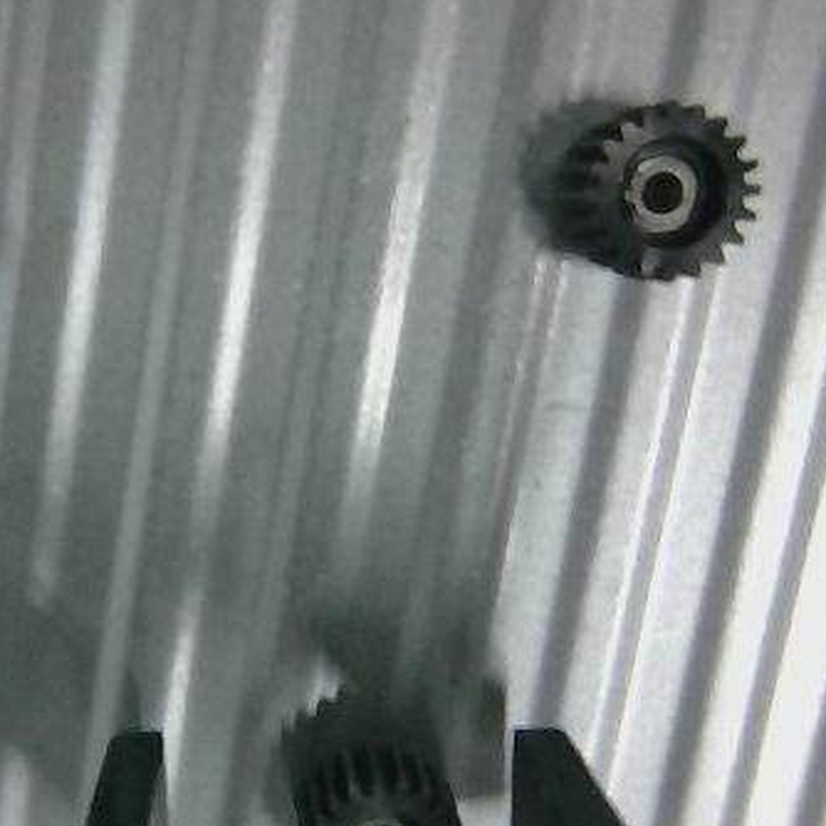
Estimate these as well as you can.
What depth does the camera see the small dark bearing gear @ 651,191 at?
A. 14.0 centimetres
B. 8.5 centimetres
A
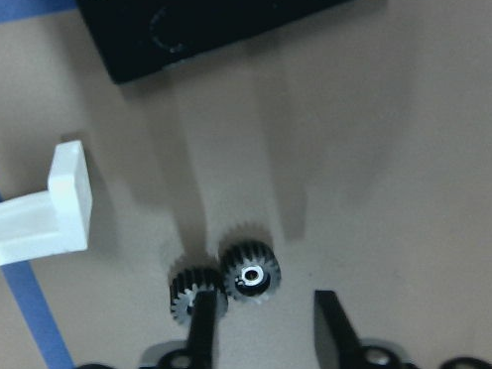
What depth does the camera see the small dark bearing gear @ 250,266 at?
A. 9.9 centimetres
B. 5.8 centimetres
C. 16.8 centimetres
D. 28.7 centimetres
C
